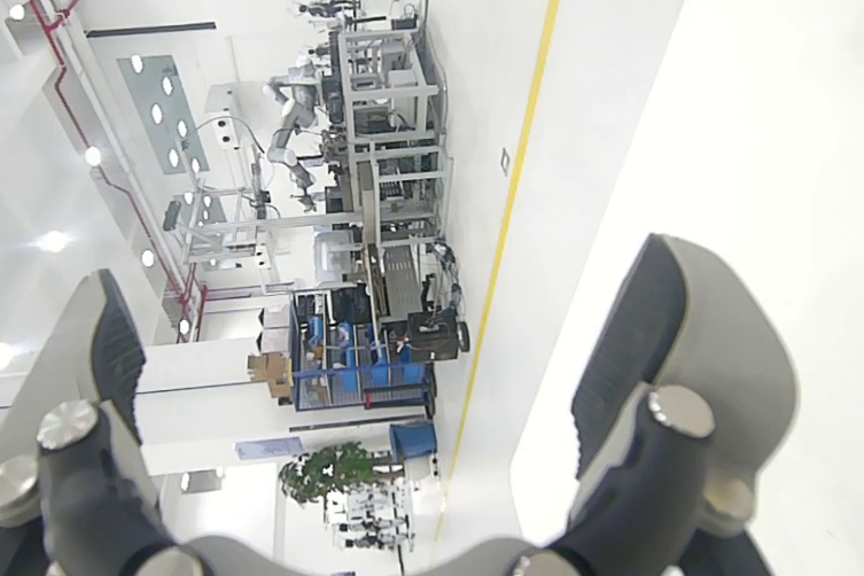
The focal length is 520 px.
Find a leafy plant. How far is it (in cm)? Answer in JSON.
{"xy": [341, 466], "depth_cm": 589.4}
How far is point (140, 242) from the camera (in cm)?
680.3
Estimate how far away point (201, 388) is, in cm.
590.0
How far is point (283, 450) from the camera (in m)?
5.85
